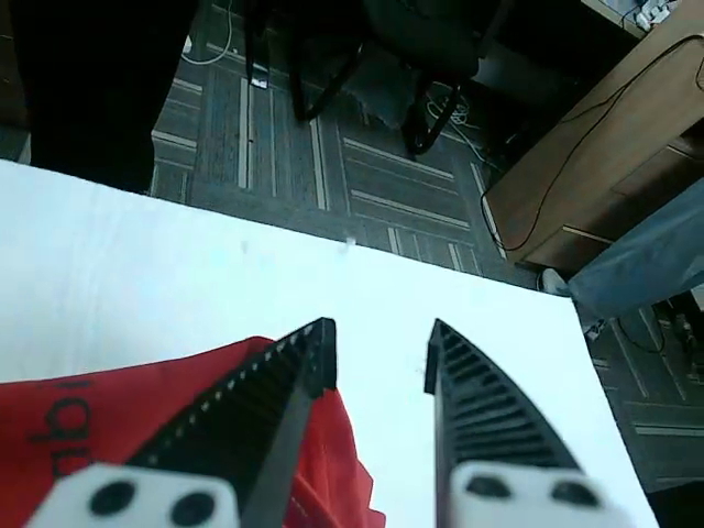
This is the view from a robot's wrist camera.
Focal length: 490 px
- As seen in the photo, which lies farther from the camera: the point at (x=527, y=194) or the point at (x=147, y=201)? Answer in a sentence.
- Of the point at (x=527, y=194) and the point at (x=147, y=201), the more remote from the camera is the point at (x=527, y=194).
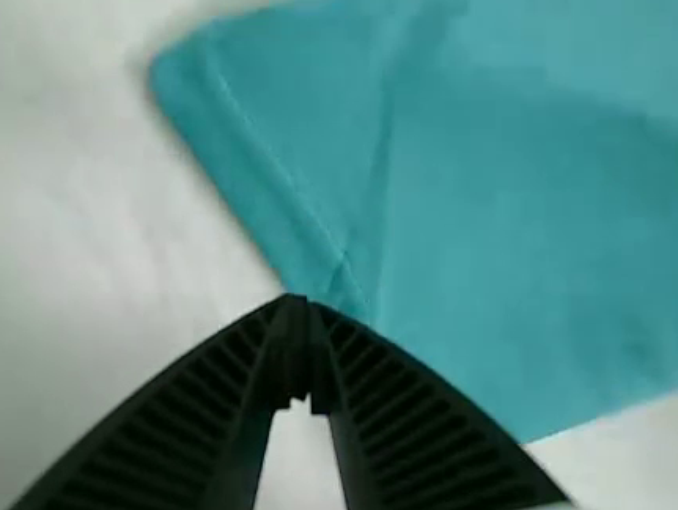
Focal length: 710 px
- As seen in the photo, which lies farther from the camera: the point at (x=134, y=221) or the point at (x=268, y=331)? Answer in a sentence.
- Of the point at (x=134, y=221) and the point at (x=268, y=331), the more remote from the camera is the point at (x=134, y=221).
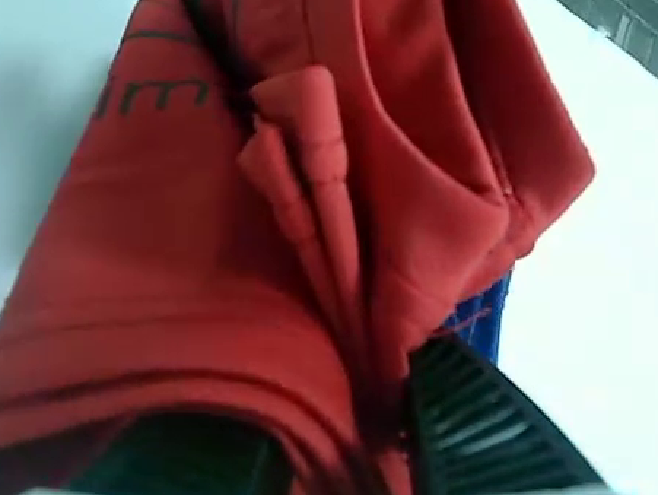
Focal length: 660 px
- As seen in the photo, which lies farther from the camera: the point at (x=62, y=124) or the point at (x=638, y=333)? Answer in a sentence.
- Of the point at (x=62, y=124) and the point at (x=638, y=333), the more remote from the camera is the point at (x=638, y=333).
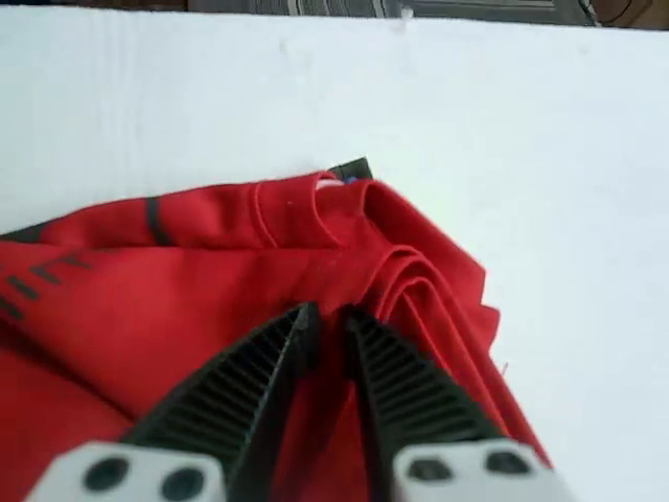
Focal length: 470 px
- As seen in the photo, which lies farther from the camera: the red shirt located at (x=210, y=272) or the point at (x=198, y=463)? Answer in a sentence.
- Of the red shirt located at (x=210, y=272) and the point at (x=198, y=463), the more remote from the camera is the red shirt located at (x=210, y=272).
